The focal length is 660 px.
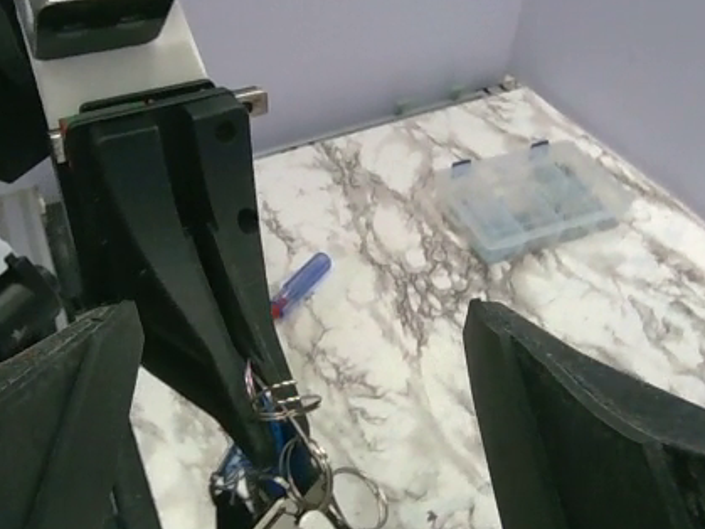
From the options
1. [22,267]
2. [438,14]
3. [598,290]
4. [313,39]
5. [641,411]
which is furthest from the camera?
[438,14]

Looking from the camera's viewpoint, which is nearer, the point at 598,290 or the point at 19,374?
the point at 19,374

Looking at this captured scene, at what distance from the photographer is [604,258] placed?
0.785 meters

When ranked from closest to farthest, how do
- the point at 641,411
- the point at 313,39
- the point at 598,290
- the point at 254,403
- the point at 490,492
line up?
the point at 641,411 < the point at 254,403 < the point at 490,492 < the point at 598,290 < the point at 313,39

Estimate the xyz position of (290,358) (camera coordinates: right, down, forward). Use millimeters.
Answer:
(-63, 94, 672)

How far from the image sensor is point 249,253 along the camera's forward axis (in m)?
0.231

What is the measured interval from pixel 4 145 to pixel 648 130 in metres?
0.809

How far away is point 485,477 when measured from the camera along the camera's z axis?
0.594m

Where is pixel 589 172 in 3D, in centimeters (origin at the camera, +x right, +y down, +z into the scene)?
(30.6, -11.9, 85.8)

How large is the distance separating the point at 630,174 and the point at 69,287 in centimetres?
72.7

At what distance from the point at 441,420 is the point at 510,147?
0.451 meters

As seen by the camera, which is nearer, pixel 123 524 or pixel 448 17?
pixel 123 524

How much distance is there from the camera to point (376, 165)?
0.886 metres

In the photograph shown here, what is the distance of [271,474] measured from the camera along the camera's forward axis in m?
0.219

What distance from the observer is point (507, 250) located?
76.3 centimetres

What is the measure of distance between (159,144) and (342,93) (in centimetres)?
77.8

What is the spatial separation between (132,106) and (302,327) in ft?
1.629

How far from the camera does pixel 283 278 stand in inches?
29.24

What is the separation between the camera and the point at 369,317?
0.710m

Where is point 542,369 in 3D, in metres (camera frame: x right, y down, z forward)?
(0.028, 0.016, 0.100)

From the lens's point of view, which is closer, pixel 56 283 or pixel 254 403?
pixel 254 403

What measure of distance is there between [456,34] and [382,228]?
37.3 centimetres

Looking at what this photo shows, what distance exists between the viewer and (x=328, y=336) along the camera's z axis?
0.692 m
